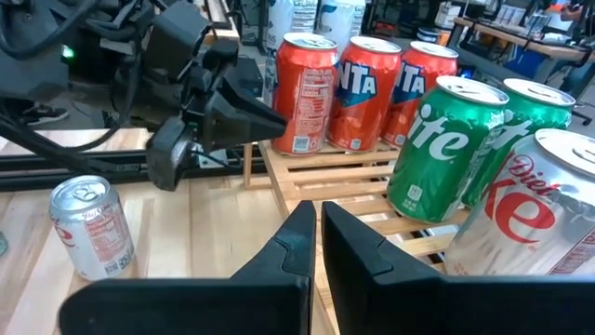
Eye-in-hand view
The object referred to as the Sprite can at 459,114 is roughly 12 cm long.
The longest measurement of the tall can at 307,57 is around 12 cm.
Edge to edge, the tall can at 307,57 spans 6 cm.
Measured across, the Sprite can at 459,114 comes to 5 cm.
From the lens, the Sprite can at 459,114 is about 22 cm away.
